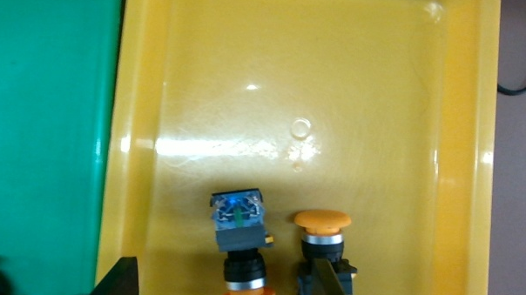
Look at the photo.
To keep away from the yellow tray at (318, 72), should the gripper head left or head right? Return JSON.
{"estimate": "left"}
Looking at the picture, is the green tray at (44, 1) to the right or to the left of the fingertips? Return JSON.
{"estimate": "left"}
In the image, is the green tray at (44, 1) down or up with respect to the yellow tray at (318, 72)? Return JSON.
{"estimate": "up"}
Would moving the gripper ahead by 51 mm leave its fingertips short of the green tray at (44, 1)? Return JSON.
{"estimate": true}
